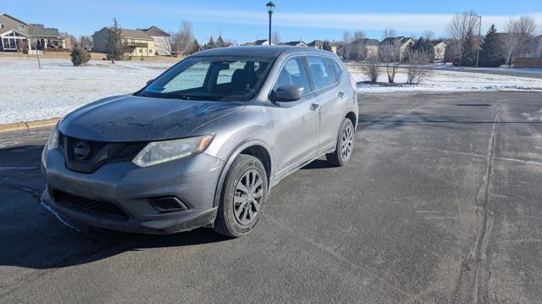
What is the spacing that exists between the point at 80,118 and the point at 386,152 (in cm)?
530

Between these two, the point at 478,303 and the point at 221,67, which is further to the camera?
the point at 221,67

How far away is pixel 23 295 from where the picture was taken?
2.87 metres

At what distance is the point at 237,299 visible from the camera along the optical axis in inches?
113

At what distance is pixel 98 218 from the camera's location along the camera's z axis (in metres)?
3.22

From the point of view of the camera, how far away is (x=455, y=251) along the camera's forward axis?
11.8 feet

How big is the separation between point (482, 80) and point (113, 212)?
35.6 m

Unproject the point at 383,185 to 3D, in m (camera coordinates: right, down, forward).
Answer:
(1.50, 0.45, 5.46)

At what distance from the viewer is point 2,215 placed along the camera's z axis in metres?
4.20

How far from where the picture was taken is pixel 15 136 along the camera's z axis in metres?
8.18

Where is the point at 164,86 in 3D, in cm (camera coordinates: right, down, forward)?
(-125, -77, 481)

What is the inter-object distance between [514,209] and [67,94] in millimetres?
14495

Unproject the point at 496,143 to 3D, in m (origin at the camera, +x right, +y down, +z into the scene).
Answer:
(4.61, -0.17, 8.35)

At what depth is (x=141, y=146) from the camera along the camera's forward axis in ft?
10.3

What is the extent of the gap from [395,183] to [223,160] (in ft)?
10.0

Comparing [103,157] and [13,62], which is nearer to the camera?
[103,157]

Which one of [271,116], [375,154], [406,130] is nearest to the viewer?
[271,116]

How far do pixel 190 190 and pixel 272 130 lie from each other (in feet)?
3.98

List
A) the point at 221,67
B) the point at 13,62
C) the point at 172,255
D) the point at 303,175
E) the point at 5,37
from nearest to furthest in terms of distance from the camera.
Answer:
the point at 172,255, the point at 221,67, the point at 303,175, the point at 13,62, the point at 5,37

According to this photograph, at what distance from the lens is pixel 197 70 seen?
16.4 ft

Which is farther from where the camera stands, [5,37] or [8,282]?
[5,37]

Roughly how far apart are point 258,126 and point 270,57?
3.78ft

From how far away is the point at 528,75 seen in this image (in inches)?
1700
